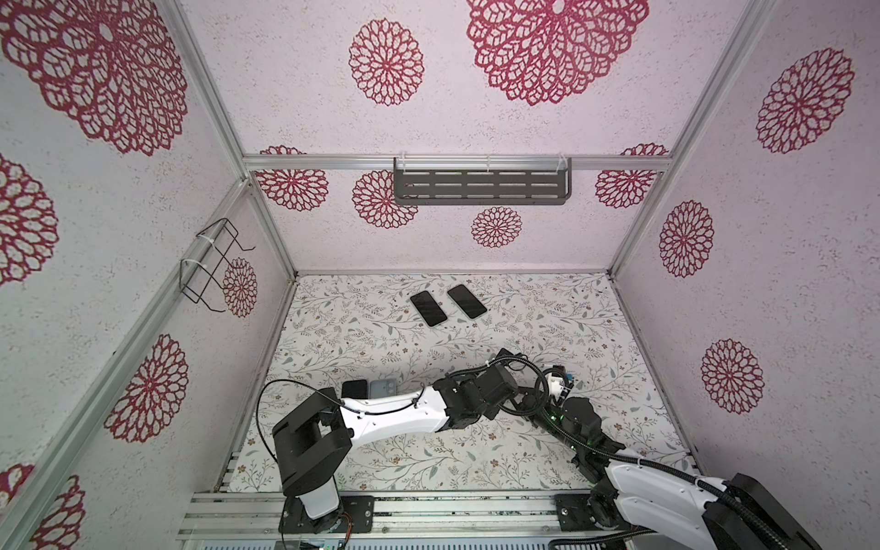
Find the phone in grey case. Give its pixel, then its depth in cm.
(431, 312), 111.9 cm
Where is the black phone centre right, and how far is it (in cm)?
(466, 300), 114.6 cm
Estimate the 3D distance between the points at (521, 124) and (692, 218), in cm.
52.1
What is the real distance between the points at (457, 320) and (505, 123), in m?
0.57
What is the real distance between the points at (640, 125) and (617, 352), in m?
0.63
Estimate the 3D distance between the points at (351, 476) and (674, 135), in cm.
119.9
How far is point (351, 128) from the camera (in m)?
0.89
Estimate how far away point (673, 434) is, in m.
0.88
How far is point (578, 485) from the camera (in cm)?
80.1
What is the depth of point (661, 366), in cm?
103.9
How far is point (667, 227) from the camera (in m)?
1.01
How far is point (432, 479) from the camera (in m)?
0.81
